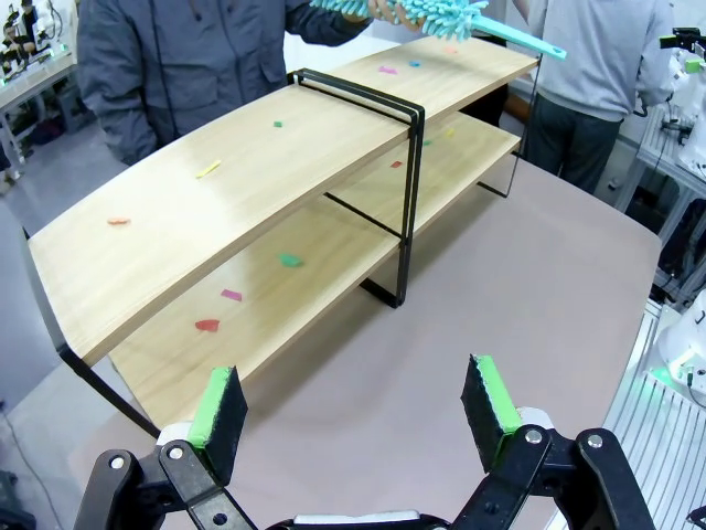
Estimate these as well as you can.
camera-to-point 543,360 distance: 60.1 cm
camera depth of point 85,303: 26.6 cm
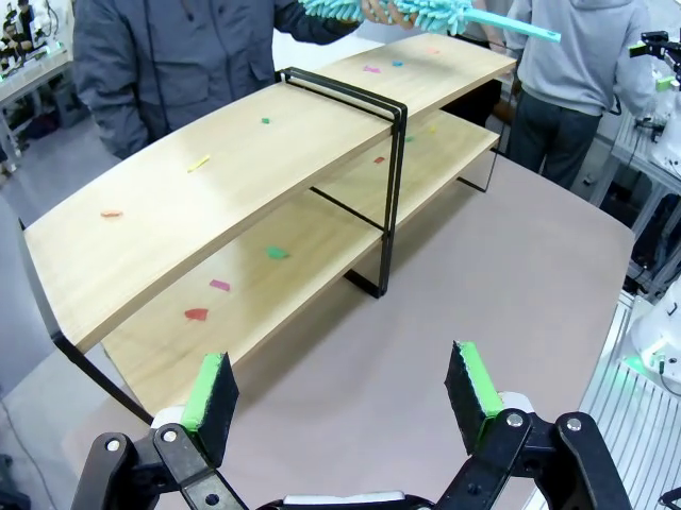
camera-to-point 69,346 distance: 22.8 cm
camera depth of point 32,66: 245.8 cm
